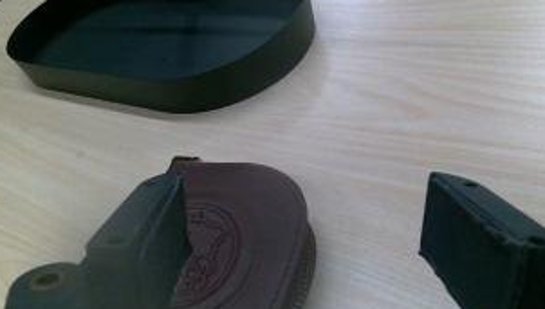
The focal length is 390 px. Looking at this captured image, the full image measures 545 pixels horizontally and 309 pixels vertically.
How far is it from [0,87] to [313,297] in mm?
361

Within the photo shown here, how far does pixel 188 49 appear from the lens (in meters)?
0.318

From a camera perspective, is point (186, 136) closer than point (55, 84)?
Yes

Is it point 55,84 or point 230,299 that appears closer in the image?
point 230,299

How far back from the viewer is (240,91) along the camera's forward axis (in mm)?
255

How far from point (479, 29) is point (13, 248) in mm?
310

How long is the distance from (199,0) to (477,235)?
1.155 feet

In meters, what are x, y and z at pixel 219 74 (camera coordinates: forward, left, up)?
(0.243, 0.033, 0.048)

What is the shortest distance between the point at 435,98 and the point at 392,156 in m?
0.047

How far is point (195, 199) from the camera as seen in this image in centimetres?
17.9

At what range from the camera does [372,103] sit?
0.753 ft

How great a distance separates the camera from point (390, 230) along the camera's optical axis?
174 millimetres

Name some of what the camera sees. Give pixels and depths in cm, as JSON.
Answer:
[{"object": "pouch", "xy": [239, 255], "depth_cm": 15.2}]

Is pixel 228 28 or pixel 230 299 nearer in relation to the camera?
pixel 230 299

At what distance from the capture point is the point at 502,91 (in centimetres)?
21.1

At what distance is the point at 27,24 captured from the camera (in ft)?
1.266

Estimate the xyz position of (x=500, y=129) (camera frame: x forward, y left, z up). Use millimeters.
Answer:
(196, -114, 12)

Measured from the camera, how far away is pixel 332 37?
0.284 meters
